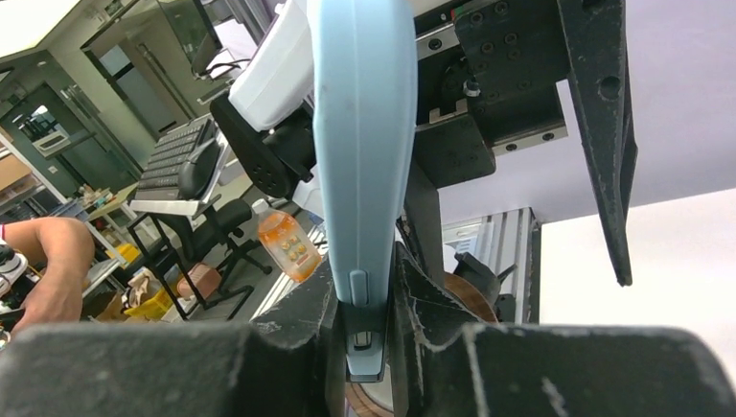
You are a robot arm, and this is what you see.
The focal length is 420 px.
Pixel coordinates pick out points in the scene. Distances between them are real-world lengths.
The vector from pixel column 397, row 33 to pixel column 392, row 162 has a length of 20 mm.
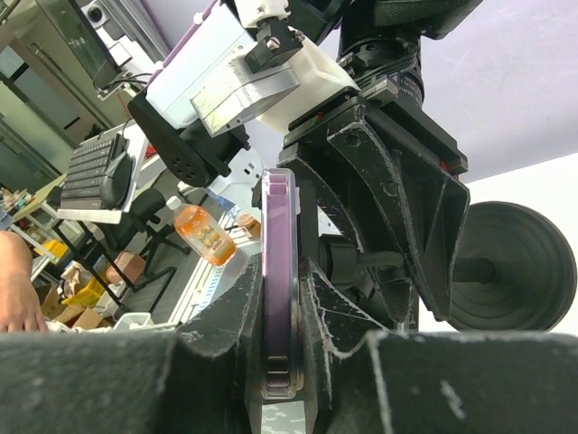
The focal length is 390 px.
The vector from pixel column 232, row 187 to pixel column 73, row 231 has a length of 2850 mm.
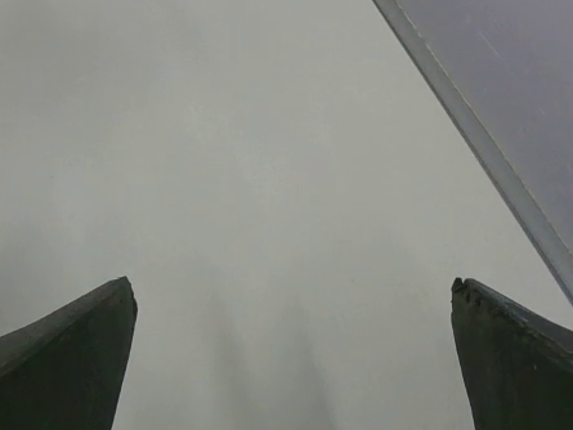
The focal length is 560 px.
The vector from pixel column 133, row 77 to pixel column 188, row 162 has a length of 69 mm.
